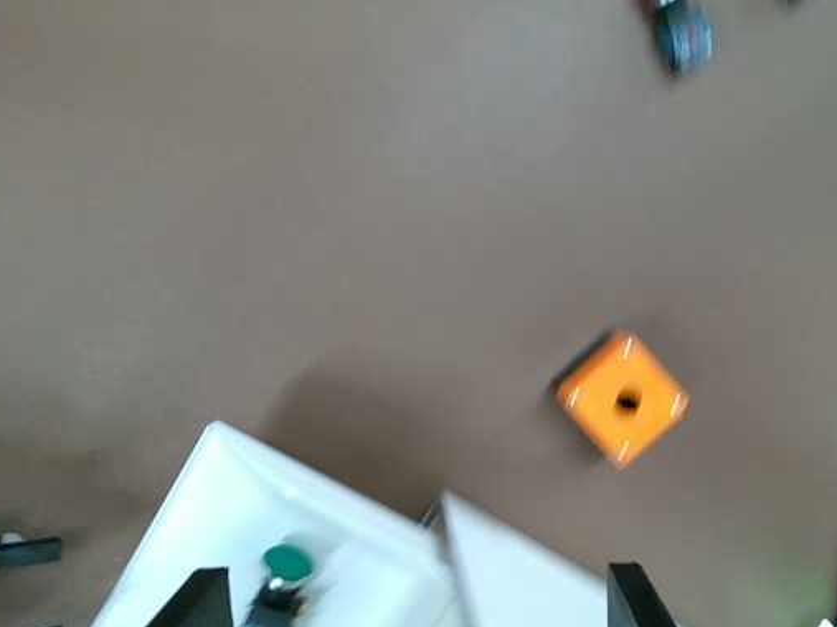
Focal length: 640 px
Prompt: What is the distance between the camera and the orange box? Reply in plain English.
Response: From where the picture was taken, the orange box is about 20.6 inches away.

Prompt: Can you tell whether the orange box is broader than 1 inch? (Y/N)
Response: Y

